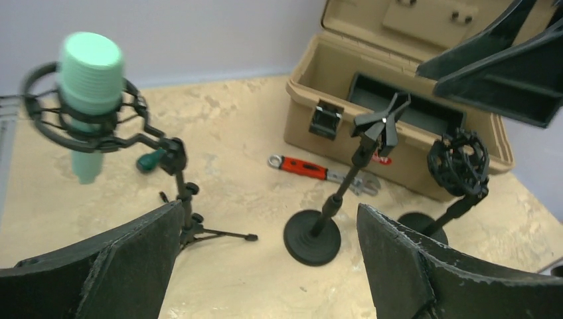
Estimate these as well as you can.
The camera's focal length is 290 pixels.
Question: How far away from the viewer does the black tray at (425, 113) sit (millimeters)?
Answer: It's about 702 millimeters away.

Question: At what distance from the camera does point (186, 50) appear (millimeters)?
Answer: Roughly 696 millimeters.

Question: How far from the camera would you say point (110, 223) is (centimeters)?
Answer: It's about 48.9 centimeters away.

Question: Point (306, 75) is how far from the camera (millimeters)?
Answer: Depth: 634 millimeters.

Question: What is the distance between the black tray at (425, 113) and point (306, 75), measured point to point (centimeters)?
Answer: approx 31.7 centimeters

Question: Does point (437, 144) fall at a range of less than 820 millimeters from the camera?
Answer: yes

